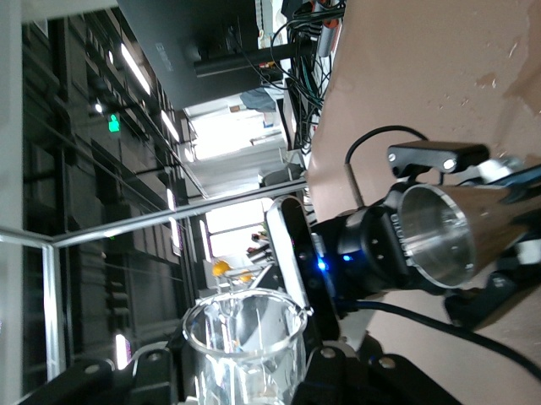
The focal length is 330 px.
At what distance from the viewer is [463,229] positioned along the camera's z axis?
0.18 metres

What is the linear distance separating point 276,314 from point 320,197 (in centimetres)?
106.6

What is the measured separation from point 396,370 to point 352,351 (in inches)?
1.13

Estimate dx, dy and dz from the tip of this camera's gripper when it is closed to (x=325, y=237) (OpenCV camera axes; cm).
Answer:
(5.1, -3.4, 8.4)

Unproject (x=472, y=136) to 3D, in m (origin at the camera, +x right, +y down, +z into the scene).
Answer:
(0.211, -0.071, 0.341)

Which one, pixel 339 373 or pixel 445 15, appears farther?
pixel 445 15

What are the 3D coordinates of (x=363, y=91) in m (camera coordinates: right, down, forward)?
(0.168, -0.206, 0.599)

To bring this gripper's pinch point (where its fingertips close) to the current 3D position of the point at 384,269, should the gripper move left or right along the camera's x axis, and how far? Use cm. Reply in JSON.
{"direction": "right", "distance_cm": 8.5}

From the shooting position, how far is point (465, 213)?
0.17 metres

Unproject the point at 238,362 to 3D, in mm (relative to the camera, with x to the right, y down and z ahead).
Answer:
(-12, 58, 119)

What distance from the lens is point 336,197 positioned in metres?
0.97

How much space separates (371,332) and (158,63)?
974 millimetres

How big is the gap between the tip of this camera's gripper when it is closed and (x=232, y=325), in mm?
11

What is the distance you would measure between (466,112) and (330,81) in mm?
489

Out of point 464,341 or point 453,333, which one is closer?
point 453,333

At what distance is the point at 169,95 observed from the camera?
3.468 feet

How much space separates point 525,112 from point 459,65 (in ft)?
0.31

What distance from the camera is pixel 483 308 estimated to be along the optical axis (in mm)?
206

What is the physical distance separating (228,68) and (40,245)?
3.467 feet

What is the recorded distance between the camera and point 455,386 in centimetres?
50.6

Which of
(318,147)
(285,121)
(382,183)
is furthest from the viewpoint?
(285,121)

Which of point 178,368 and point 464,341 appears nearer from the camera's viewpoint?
point 178,368

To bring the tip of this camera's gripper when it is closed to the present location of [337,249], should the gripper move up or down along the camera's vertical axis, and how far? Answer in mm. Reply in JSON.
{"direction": "up", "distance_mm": 26}

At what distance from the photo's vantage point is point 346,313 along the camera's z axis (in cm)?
24.1

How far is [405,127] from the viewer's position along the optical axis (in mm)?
476

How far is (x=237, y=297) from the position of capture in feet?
0.52

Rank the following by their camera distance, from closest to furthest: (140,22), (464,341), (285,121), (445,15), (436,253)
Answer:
(436,253)
(445,15)
(464,341)
(140,22)
(285,121)
